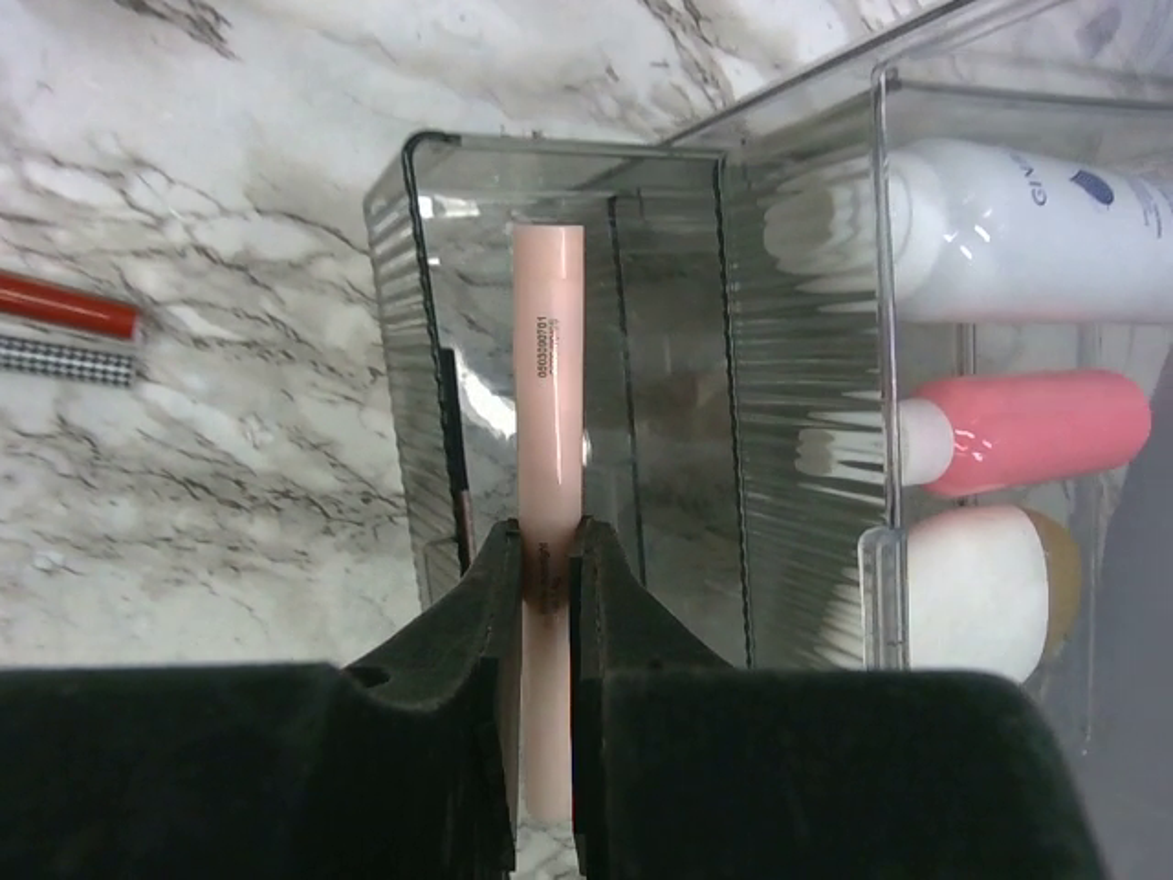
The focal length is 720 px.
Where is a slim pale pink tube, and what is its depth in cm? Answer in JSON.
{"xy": [547, 252], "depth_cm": 12.9}
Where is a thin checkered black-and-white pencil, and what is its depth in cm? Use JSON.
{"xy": [22, 356], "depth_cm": 19.7}
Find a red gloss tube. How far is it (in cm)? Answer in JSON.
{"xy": [26, 297], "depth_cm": 19.4}
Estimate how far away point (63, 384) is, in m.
0.21
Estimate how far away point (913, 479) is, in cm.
18.2
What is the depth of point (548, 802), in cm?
14.0
